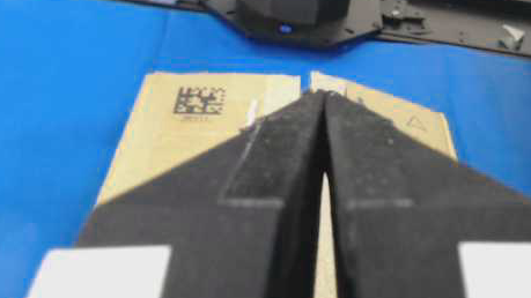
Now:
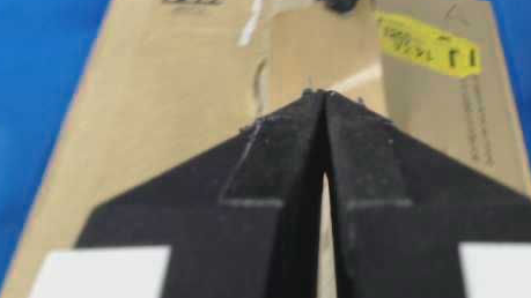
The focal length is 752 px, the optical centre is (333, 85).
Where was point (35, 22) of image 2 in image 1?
[55, 142]
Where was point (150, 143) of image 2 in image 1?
hidden
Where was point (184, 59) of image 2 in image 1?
[192, 155]
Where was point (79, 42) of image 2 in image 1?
[93, 158]
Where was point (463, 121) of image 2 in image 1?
hidden
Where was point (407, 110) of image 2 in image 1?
hidden
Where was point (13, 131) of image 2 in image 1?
[36, 230]
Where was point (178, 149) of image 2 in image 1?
hidden
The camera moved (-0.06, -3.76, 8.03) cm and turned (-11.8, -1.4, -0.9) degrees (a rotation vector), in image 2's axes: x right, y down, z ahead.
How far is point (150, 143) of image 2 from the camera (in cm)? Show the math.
Same point in image 1: hidden, so can't triangulate
Depth by eye: about 31.3 cm
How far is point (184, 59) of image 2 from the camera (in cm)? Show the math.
Same point in image 1: (192, 155)
Lens distortion: small
With the camera's turn undone = (192, 155) rotated by (11.8, 1.4, 0.9) degrees = (211, -2)
Disparity in y = -2 - 59 = -61 px
Pixels from centre = -2 - 85 = -87 px
Depth = (focal length * move down - pixels from centre * move ahead) / disparity = (752 * (-3.76) - (-87) * 8.03) / (-61) = (-2827.52 - (-698.61)) / (-61) = -2128.91 / (-61) = 34.9 cm
